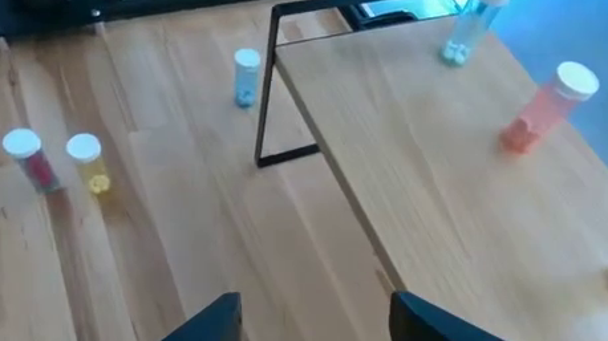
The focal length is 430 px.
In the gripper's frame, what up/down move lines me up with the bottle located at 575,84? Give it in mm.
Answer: Shift 51 mm up.
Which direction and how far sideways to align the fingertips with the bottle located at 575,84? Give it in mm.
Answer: Maybe 165 mm to the right.
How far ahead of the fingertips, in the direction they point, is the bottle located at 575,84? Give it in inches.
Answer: 6.9 in in the pointing direction.
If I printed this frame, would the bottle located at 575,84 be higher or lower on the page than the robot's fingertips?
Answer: In the frame, the bottle located at 575,84 appears higher than the robot's fingertips.
